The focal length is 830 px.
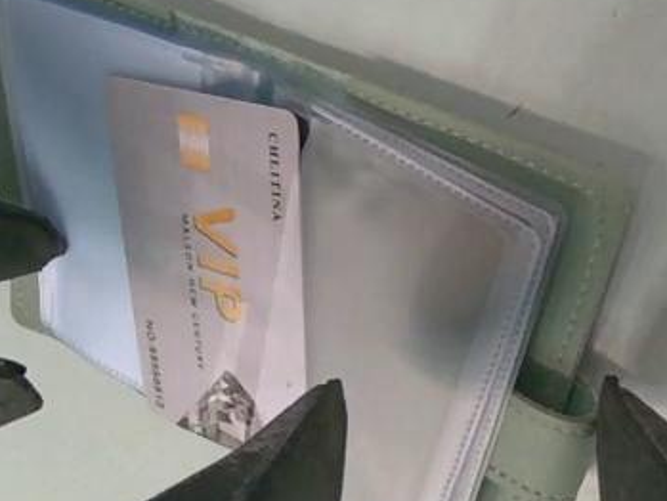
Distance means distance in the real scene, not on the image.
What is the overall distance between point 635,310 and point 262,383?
0.283 ft

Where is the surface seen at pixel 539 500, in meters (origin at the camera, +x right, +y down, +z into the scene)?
(0.042, 0.051, 0.161)

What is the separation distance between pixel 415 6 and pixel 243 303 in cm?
7.3

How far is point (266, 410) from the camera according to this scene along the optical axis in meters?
0.191

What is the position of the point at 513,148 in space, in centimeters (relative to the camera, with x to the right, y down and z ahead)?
(3.2, -1.8, 14.6)

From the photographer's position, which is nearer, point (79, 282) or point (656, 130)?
point (656, 130)

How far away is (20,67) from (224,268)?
0.233ft

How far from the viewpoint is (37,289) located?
9.64 inches

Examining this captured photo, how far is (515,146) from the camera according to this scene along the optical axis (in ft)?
0.477

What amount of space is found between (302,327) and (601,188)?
0.070 metres

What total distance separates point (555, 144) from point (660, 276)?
1.16 inches

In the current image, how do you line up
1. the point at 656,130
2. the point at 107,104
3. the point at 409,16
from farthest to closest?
1. the point at 107,104
2. the point at 409,16
3. the point at 656,130

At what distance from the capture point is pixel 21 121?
215 millimetres

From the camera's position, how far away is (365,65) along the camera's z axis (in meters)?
0.160

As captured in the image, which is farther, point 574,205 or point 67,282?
point 67,282

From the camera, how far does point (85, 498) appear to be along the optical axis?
0.278 metres

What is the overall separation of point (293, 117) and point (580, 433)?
0.081 m

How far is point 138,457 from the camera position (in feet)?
0.824

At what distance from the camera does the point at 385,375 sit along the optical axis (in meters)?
0.166

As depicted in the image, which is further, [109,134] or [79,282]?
[79,282]

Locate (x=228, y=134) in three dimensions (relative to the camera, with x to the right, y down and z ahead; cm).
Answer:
(-2.0, -2.3, 17.2)

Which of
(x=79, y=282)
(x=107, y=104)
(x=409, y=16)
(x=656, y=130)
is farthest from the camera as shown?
(x=79, y=282)

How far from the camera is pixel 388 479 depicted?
0.566ft
